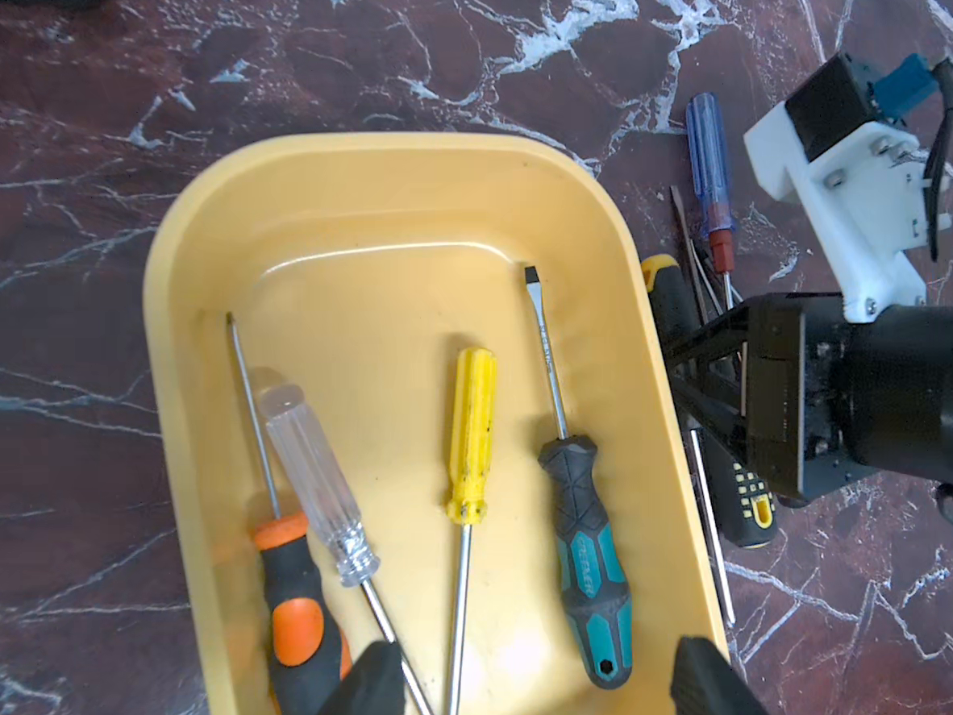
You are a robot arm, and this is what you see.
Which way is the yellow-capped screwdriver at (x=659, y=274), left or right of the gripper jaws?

right

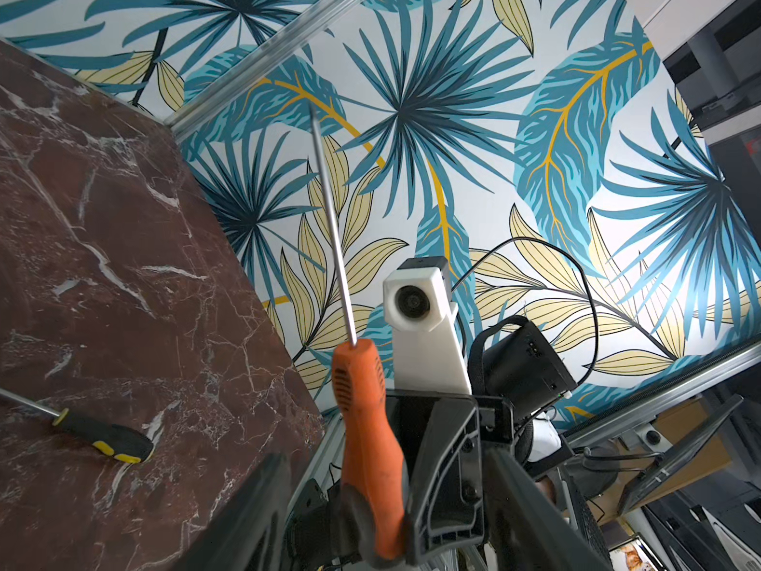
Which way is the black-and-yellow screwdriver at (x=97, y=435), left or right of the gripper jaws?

left

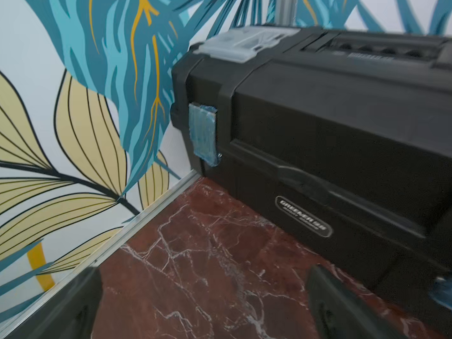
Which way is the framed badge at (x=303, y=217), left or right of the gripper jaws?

right

